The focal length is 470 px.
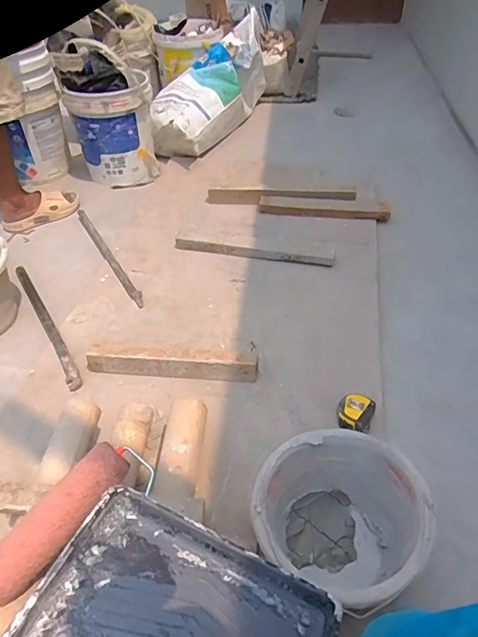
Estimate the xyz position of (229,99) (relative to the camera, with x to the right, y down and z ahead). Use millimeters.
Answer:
(-39, -891, 1907)

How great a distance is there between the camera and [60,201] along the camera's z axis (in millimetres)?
1561

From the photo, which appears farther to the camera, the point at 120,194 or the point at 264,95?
the point at 264,95

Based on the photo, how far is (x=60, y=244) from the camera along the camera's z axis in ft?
4.71

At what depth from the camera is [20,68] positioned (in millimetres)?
1533

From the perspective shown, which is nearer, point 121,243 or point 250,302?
point 250,302

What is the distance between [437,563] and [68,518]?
561 millimetres

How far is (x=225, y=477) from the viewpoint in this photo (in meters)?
0.90

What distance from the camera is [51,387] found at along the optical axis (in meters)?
1.05

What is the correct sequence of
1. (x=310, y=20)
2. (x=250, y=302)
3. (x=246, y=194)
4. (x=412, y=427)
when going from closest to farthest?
(x=412, y=427)
(x=250, y=302)
(x=246, y=194)
(x=310, y=20)

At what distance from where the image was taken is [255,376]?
1.05 metres

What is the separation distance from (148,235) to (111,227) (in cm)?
13.8

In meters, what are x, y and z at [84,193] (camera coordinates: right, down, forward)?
(-0.544, -0.439, 1.651)

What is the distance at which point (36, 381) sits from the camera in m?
1.06

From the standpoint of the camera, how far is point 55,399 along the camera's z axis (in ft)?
3.34

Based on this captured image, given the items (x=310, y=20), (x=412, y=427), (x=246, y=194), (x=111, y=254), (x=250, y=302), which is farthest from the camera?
(x=310, y=20)

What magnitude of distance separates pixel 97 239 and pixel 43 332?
0.40 m

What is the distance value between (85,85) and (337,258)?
40.14 inches

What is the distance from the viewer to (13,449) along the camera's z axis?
0.93 m

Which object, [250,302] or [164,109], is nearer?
[250,302]

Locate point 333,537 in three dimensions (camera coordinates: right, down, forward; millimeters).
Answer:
(159, 368, 787)

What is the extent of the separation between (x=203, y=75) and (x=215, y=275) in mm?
1024

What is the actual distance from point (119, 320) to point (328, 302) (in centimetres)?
53.5
